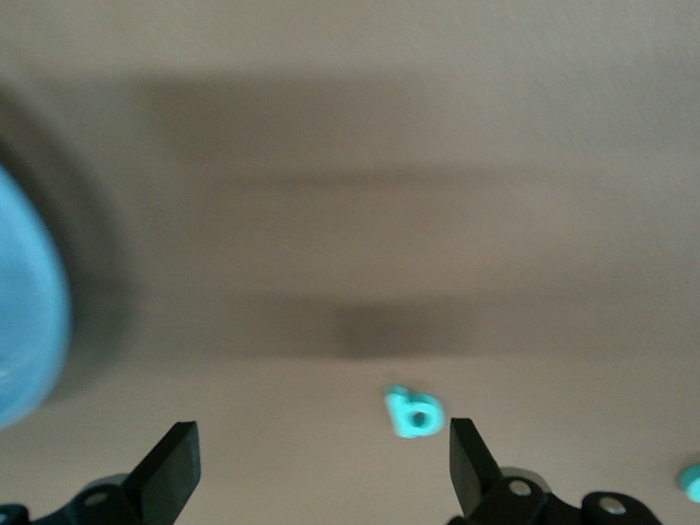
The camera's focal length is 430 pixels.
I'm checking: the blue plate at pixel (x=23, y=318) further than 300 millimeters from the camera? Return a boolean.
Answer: false
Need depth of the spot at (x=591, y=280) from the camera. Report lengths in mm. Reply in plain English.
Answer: 196 millimeters or so.
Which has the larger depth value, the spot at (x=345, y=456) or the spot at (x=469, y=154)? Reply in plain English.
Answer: The spot at (x=345, y=456) is the farther one.
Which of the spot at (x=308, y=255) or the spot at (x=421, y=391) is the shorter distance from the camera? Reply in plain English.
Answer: That's the spot at (x=308, y=255).
